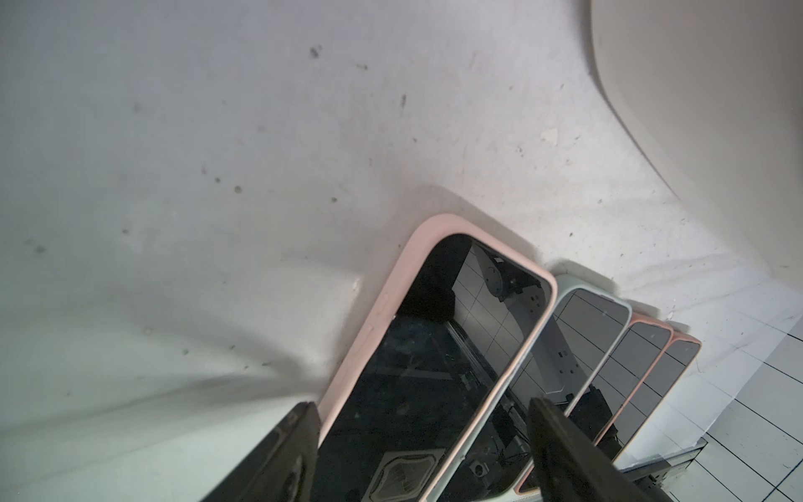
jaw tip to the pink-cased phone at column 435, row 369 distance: 2.4 centimeters
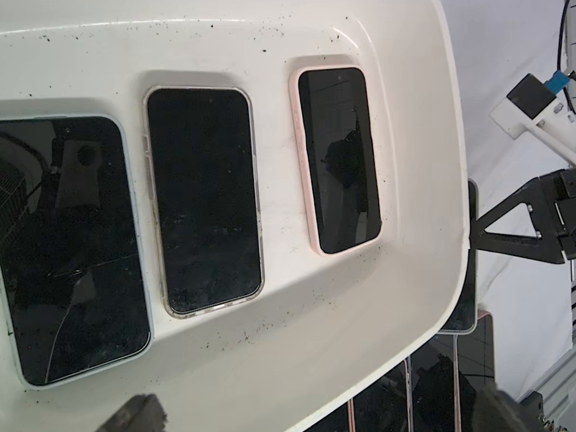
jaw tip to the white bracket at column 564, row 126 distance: 30.1 centimeters
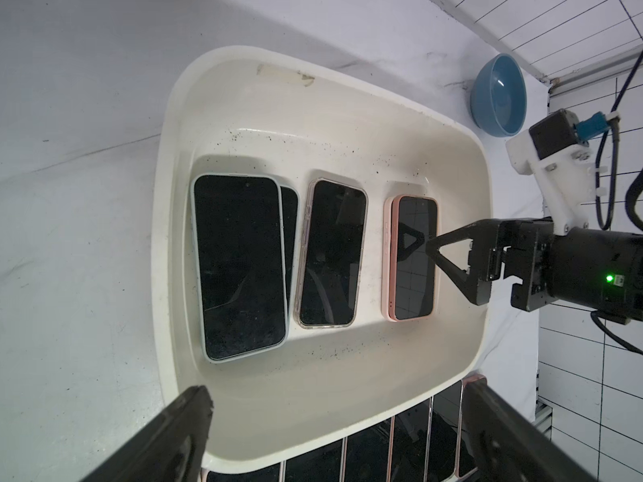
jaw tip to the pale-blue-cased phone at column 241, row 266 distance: 16.1 centimeters
